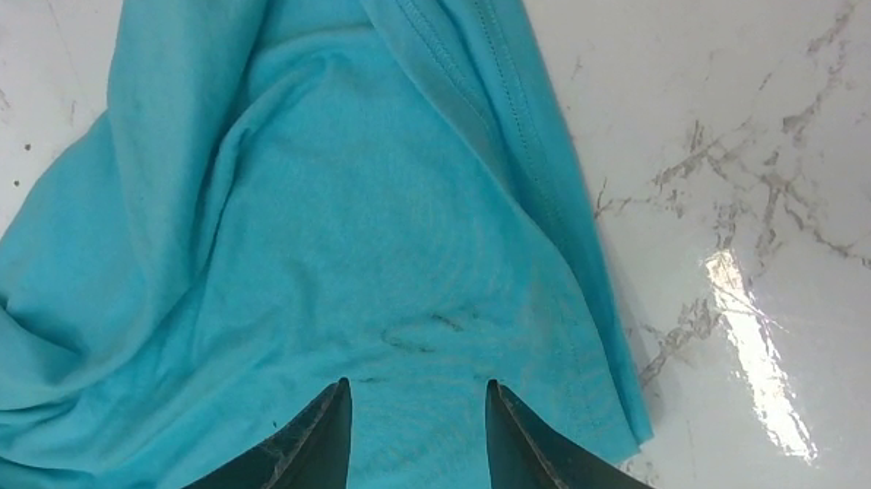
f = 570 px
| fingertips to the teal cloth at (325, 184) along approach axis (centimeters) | 12.6 |
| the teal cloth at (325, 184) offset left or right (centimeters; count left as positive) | 4.0 |
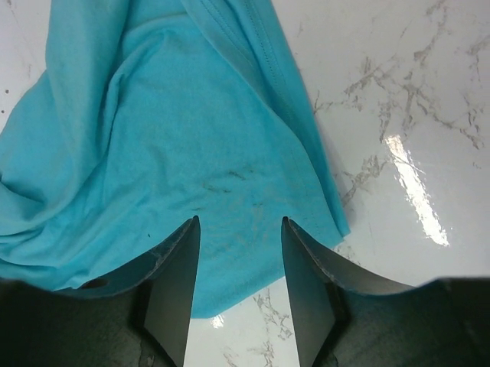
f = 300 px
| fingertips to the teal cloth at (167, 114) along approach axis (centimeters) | 11.8 |
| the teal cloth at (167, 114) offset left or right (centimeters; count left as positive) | 5.8 |
